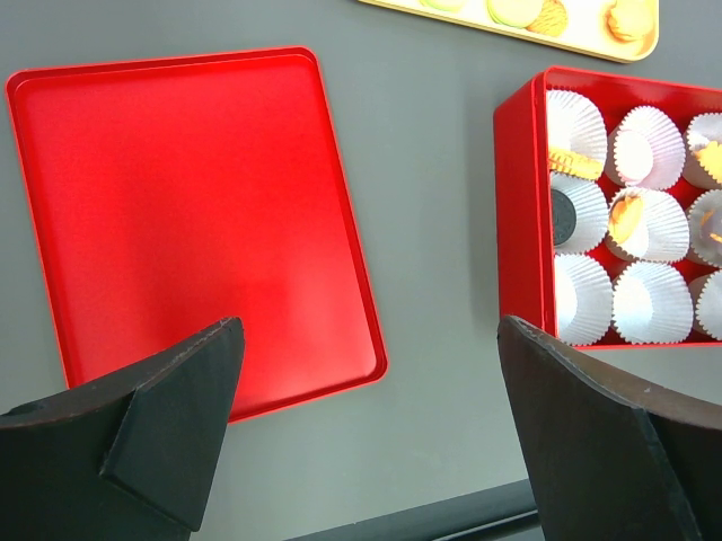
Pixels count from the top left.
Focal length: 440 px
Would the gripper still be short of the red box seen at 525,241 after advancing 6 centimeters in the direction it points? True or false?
True.

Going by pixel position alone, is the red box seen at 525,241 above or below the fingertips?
Above.

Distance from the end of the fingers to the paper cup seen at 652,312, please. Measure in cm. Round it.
32 centimeters.

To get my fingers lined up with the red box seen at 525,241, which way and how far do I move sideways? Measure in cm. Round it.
11 centimeters right.

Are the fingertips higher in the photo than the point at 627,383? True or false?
True.

